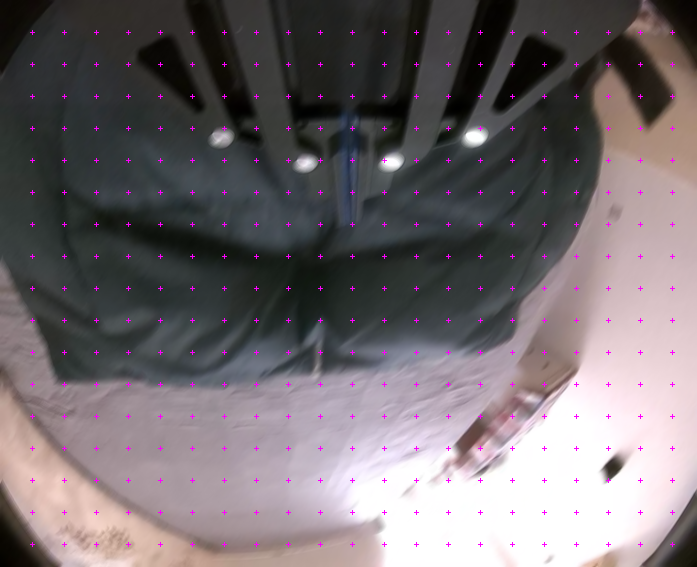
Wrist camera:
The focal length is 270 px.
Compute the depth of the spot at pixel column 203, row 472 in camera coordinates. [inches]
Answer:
12.5 inches
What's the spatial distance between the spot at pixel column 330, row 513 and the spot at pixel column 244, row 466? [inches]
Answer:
25.6 inches
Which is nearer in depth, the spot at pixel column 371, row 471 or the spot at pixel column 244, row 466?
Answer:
the spot at pixel column 244, row 466
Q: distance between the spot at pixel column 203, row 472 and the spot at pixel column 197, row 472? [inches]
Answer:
0.4 inches
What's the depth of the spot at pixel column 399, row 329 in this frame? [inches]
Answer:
6.9 inches
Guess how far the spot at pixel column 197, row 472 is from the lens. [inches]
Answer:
12.4 inches
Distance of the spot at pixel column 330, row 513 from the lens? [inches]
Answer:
27.6 inches
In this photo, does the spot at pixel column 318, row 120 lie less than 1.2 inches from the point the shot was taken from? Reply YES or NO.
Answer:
NO
